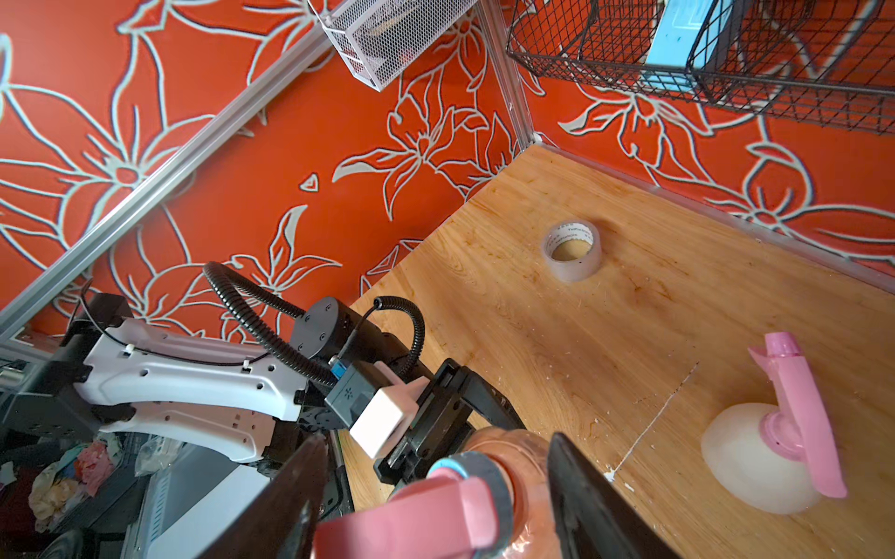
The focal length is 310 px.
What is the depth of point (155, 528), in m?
0.695
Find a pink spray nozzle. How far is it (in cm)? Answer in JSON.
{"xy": [797, 432], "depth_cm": 20.6}
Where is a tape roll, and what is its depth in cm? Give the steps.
Location: (570, 269)
Endpoints: (560, 223), (587, 276)
Span in pixels = √((587 − 560)² + (276 − 223)²) = 59 px
True span ≈ 10.2 cm
Distance from the camera = focal length × true span ÷ span in pixels = 310 × 10.2 ÷ 59 = 53.6 cm
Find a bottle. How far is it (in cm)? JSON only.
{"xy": [769, 447], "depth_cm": 23.6}
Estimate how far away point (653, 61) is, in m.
0.279
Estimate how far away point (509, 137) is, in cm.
81.4
